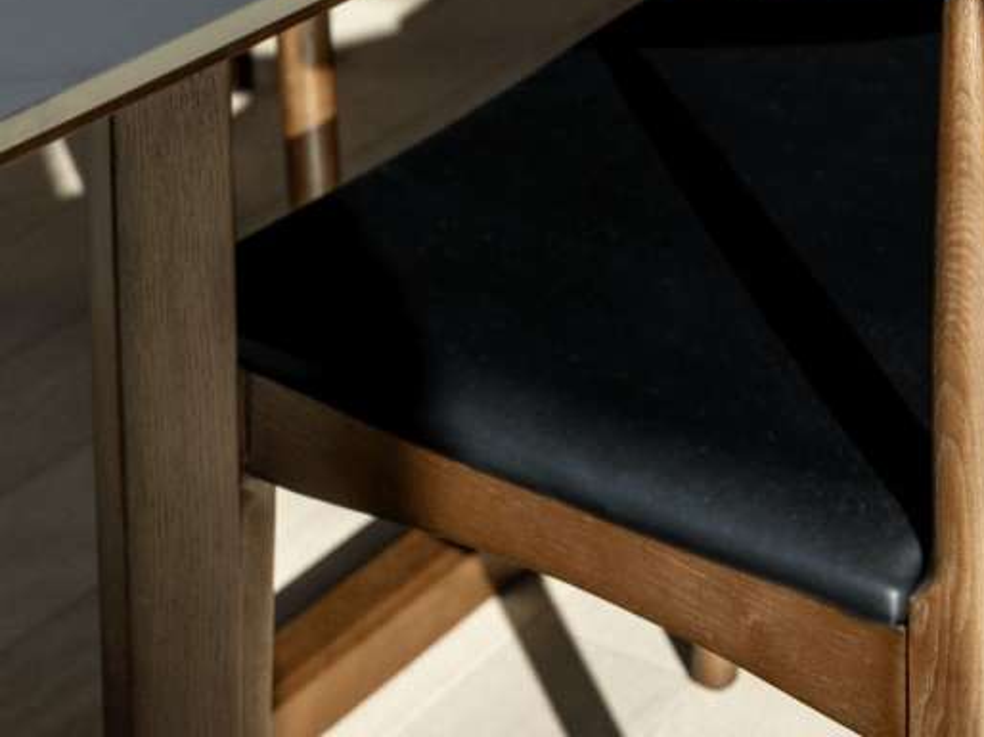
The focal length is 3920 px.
Operator: Tell me the depth offset from the chair seat cushion located at [795, 291] to the chair leg located at [309, 108].
Robot: 81 centimeters.
Operator: Is the gap between the camera and the point at [215, 498] smaller than 80 centimeters?
Robot: No.
Operator: For this image, determine the depth of the point at [705, 127].
Robot: 207 centimeters.
Operator: Determine whether the point at [659, 504] is located at a distance greater than 100 centimeters from the camera.
Robot: Yes.
Operator: The point at [556, 184] — depth?
Robot: 202 centimeters.
